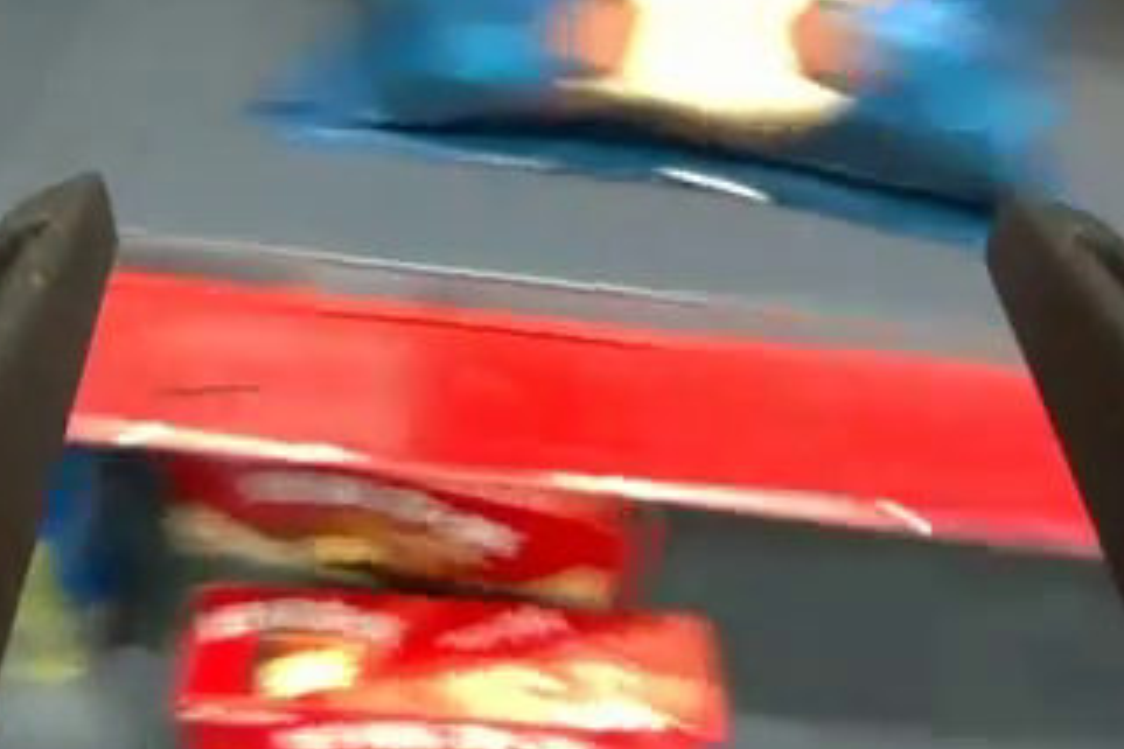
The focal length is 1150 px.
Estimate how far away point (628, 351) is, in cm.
26.2
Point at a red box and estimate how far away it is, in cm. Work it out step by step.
Location: (369, 701)
Endpoints: (180, 687), (725, 725)
Size in the image = √((725 − 180)² + (725 − 687)²) = 546 px
Physical size ≈ 23.6 cm
Depth = focal length × physical size ÷ size in the image = 1150 × 23.6 ÷ 546 = 49.7 cm
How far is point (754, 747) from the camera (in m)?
0.61
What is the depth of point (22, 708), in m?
0.58
